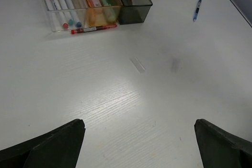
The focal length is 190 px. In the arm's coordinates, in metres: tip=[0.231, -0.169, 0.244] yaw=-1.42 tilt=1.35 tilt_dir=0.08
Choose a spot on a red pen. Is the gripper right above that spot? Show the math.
Red pen: at (94, 29)
Spot straight below the gripper: (106, 163)
Offset right in the picture ≈ -0.058 m
Offset up in the picture ≈ 0.308 m
Picture right, in the arm's axes = (cos(yaw), sin(yaw)) = (cos(-1.42), sin(-1.42)) = (0.150, -0.989)
Picture up, in the arm's axes = (-sin(yaw), cos(yaw)) = (0.989, 0.150)
Move = offset right * picture right + offset up * picture up = -0.058 * (0.150, -0.989) + 0.308 * (0.989, 0.150) = (0.296, 0.104) m
New position = tip + move = (0.231, -0.169) + (0.296, 0.104) = (0.527, -0.065) m
Distance to move = sqrt(0.296^2 + 0.104^2) = 0.314 m
Lined up (within 0.02 m)? 0.314 >= 0.02, so no
